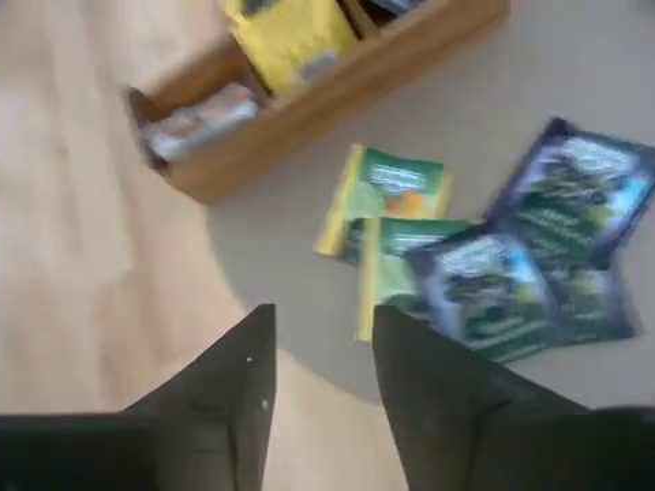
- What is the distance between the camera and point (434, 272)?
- 10.2 in
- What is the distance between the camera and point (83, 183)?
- 14.5 in
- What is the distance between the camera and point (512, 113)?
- 11.0 in
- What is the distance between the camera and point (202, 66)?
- 11.9 in
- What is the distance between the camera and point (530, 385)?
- 2.7 in
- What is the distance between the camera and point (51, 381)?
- 12.9 in
